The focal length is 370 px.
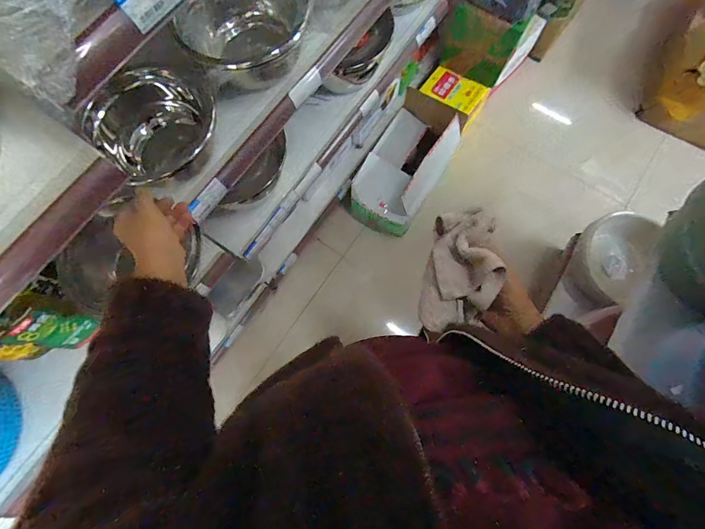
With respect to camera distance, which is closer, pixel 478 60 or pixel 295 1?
pixel 295 1

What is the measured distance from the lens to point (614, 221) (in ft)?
3.500

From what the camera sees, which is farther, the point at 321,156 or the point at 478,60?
the point at 478,60

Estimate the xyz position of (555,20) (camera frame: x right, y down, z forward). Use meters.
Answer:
(0.792, -0.957, 1.405)

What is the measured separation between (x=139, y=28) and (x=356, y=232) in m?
1.059

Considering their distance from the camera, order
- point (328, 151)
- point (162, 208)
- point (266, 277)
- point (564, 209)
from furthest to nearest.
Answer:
1. point (564, 209)
2. point (266, 277)
3. point (328, 151)
4. point (162, 208)

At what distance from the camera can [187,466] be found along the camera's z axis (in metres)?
0.347

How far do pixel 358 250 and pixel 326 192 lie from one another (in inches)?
9.96

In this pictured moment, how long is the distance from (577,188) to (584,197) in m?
0.047

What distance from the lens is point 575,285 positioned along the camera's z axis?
1.165 meters

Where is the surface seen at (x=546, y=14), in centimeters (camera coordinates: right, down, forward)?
(75.4, -97.2, 139.4)

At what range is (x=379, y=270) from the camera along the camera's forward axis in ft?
4.606

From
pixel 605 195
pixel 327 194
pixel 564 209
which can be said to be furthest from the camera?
pixel 564 209

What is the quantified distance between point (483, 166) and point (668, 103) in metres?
0.846

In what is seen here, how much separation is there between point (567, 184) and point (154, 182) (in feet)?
5.625

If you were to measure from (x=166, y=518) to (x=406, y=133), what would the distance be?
3.918ft

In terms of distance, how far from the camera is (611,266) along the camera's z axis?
108.4 centimetres

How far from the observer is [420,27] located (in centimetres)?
107.7

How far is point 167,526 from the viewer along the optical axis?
0.319 m

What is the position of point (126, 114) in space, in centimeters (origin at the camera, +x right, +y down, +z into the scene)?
(-36.6, -24.4, 58.5)

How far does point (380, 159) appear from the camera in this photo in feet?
3.987

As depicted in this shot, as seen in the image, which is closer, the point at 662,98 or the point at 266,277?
the point at 266,277

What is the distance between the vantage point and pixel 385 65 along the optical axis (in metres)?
1.015
